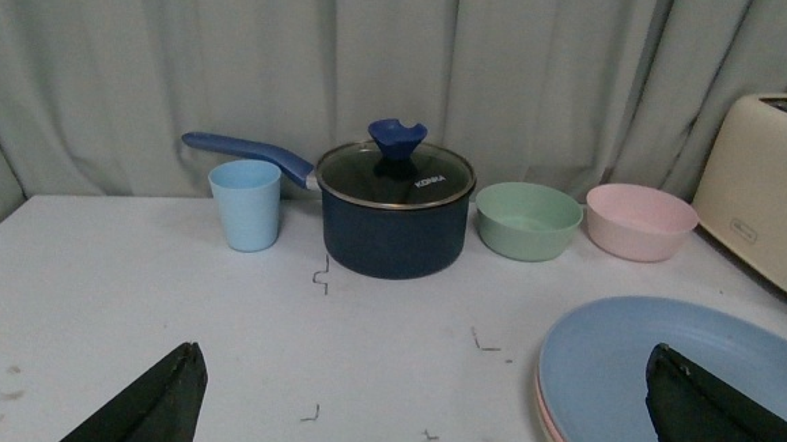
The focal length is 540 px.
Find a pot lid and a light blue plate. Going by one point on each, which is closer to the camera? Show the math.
Pot lid: pixel (355, 172), depth ≈ 56.7 cm
Light blue plate: pixel (597, 351), depth ≈ 45.5 cm
Comparison: 45.5 < 56.7
Closer to the camera: light blue plate
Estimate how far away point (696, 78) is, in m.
0.600
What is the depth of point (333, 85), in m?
0.607
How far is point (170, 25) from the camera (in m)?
0.572
